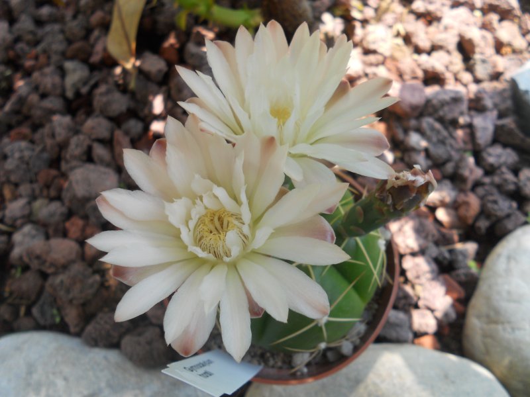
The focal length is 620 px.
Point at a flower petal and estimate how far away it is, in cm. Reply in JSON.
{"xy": [235, 317], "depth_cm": 15.6}
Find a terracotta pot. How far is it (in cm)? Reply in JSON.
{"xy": [364, 340], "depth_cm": 25.3}
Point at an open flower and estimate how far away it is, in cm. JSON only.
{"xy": [215, 237], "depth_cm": 17.2}
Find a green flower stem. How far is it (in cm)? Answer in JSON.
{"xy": [387, 202], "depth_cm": 16.9}
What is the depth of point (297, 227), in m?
0.163
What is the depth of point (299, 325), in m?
0.213
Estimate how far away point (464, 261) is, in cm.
32.1
